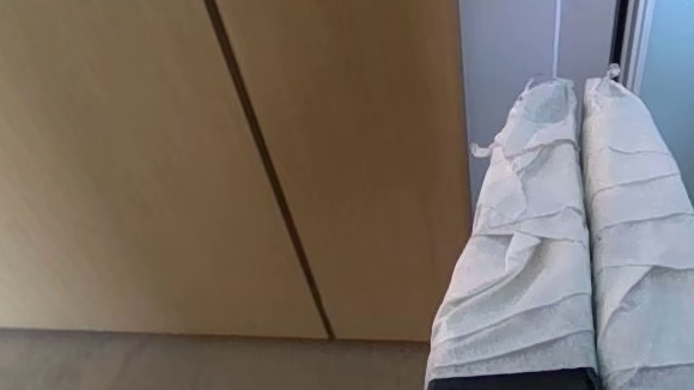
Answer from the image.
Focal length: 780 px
[request] is point x=271, y=296 more distant from the lens than point x=318, y=136
[reply] yes
[request] How much larger is the depth of point x=122, y=236 than that of point x=673, y=5? Report lengths in cm.
[reply] 12.8 cm
[request] Where along the depth axis is point x=382, y=314, counting from the camera? Report lengths in cm.
[reply] 77.2 cm
[request] Ranking point x=383, y=49 and point x=60, y=244 by distance from the camera, which comes out farther?
[reply] point x=60, y=244
